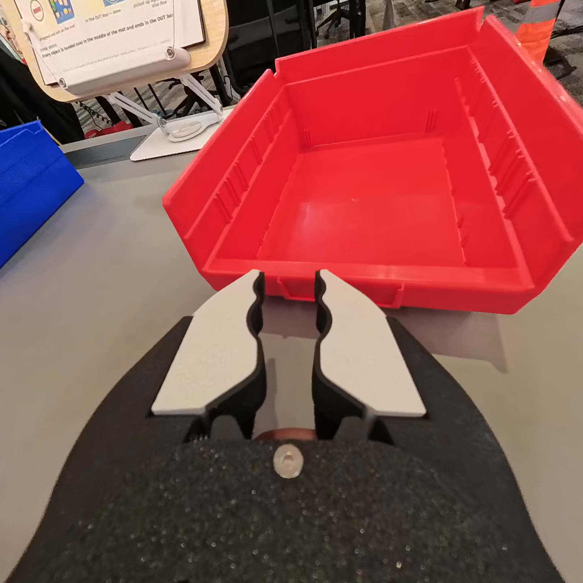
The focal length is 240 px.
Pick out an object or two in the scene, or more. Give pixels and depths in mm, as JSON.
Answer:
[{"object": "grey table", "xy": [94, 284], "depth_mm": 289}]

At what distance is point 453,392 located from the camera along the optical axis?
67mm

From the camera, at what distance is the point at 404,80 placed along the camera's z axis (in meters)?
0.282

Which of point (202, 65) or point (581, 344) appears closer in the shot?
point (581, 344)

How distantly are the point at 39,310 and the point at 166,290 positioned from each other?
163 mm

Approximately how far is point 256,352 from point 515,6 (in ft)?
14.915

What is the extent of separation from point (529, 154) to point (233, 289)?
0.594 ft

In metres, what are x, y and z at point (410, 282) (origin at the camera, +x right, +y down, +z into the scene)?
(0.067, -0.005, 0.138)

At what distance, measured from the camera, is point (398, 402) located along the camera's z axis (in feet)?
0.211

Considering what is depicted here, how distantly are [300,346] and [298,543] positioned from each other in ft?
0.487

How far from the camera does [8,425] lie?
202 millimetres

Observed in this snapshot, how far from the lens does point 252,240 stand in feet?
0.787

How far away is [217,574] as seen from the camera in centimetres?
3.7

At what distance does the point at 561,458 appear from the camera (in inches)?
4.84

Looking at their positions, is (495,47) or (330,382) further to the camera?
(495,47)

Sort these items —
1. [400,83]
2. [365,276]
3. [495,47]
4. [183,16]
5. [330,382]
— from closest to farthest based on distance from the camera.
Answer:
[330,382], [365,276], [495,47], [400,83], [183,16]

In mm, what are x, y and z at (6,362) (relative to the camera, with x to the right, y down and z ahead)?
(-285, 71, 245)

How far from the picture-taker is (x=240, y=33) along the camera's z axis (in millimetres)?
1308
